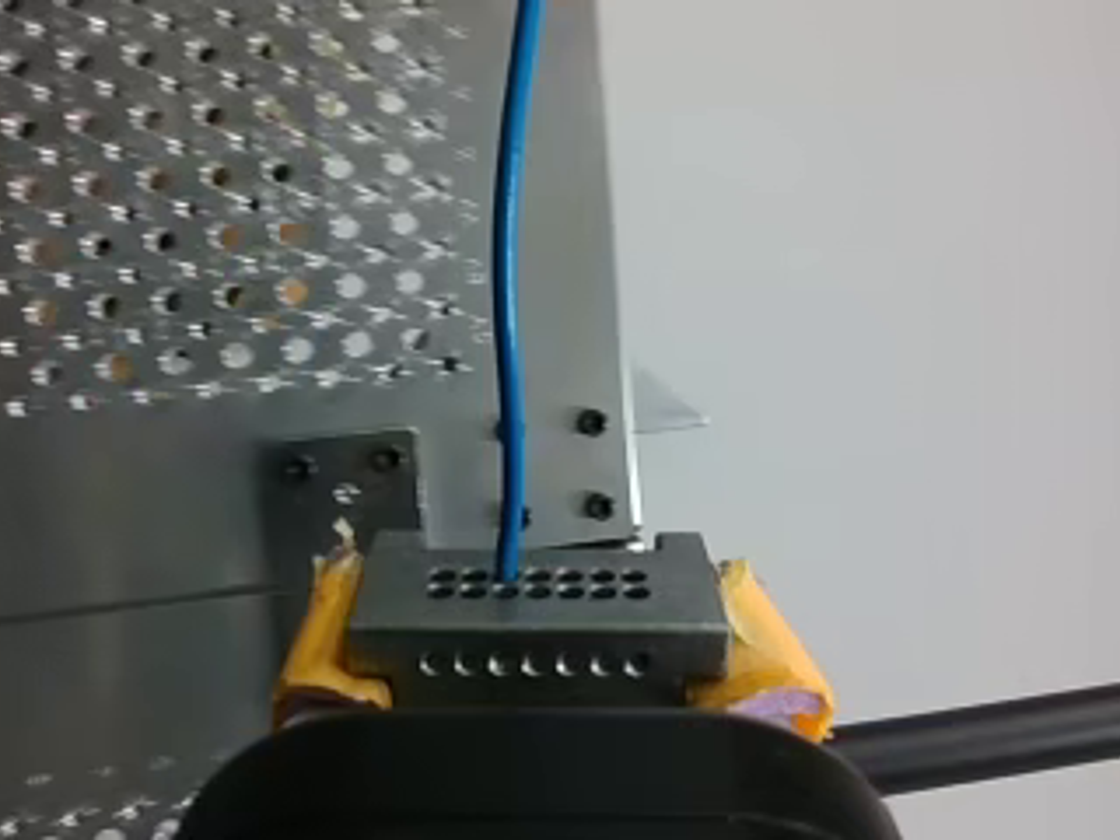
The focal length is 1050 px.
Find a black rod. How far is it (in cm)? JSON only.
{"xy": [1055, 715], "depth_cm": 43.3}
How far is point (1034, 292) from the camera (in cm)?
41.5
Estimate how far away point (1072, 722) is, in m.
0.432
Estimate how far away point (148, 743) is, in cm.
35.9
